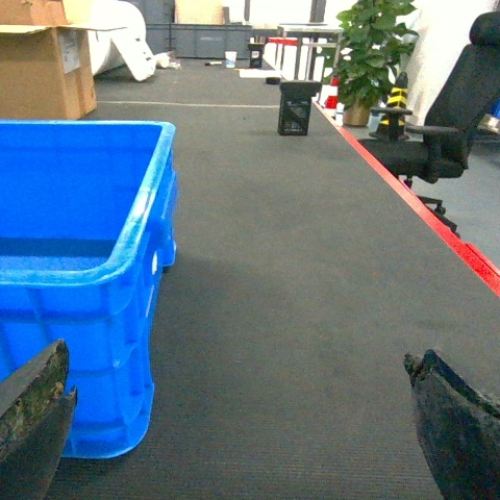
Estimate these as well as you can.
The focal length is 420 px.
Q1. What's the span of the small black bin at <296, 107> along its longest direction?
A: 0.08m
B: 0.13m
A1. B

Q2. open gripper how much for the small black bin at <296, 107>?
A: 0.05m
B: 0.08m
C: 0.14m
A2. B

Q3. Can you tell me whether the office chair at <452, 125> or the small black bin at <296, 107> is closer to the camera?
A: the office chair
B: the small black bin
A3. B

